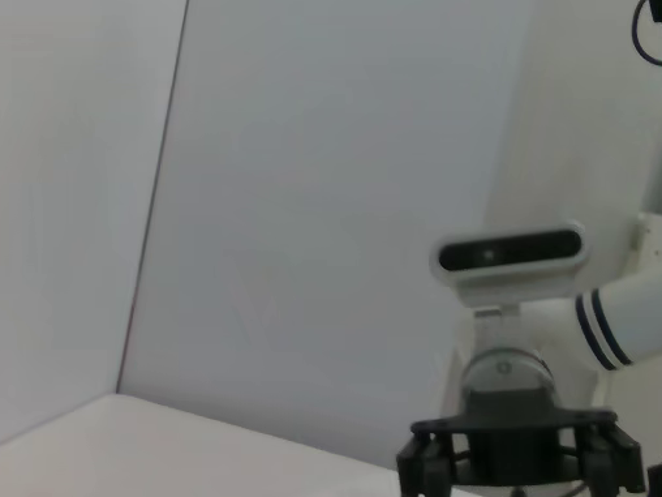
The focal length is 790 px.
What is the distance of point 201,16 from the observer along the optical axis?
36.83 inches

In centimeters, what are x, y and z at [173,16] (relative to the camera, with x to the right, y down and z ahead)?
(-17.8, -26.4, 89.8)

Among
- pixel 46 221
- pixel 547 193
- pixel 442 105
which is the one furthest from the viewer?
pixel 547 193

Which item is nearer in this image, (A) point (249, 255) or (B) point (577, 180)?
(A) point (249, 255)

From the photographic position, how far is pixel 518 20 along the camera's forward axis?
35.42 inches

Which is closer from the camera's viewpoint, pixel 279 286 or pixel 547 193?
pixel 279 286

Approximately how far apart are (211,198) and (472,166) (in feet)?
1.002

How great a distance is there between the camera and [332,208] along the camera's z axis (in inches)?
36.33

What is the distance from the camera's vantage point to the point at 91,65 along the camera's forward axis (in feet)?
2.454

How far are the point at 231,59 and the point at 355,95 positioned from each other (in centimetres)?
15.4

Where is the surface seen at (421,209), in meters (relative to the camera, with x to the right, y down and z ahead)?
(0.103, -0.045, 0.910)

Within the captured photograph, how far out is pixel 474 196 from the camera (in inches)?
35.55

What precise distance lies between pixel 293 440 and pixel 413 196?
12.57 inches

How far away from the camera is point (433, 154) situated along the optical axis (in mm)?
907

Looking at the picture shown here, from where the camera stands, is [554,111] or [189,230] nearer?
[189,230]

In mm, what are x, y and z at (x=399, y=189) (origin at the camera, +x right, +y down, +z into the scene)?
(78, -67, 913)

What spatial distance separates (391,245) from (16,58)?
0.455 m

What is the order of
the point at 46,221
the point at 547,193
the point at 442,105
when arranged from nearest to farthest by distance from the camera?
the point at 46,221, the point at 442,105, the point at 547,193

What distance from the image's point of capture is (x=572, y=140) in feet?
6.108

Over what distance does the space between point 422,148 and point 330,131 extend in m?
0.108

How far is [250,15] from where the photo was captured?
92.9 centimetres

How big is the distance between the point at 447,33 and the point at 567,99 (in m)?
1.086

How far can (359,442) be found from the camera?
3.042 ft
